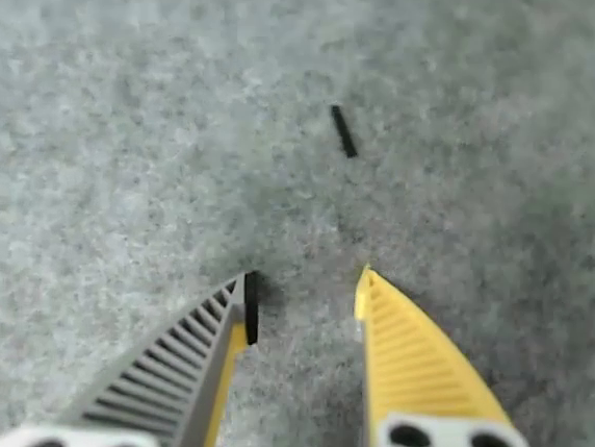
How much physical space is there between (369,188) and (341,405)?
6.0 cm

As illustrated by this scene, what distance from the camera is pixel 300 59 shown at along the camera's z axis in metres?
0.102

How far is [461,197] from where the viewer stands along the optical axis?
113 mm

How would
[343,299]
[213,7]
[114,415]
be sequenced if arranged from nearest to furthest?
1. [114,415]
2. [213,7]
3. [343,299]

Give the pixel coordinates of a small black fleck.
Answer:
[341,130]

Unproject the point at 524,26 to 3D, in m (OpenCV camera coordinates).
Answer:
(0.048, -0.042, 0.102)

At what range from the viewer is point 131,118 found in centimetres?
10.5

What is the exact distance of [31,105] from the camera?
0.104 metres

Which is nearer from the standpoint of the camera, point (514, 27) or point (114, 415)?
point (114, 415)

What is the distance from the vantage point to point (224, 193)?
11.1 centimetres

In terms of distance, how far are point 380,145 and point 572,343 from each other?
2.86 inches

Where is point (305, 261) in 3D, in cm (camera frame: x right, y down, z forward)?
(0.2, 0.9, 11.6)

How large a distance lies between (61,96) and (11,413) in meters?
0.086

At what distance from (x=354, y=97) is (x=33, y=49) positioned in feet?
0.232

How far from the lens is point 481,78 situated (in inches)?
4.13

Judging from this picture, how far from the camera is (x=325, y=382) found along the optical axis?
0.127 m

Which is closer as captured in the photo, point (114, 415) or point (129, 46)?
point (114, 415)

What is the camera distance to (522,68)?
104mm
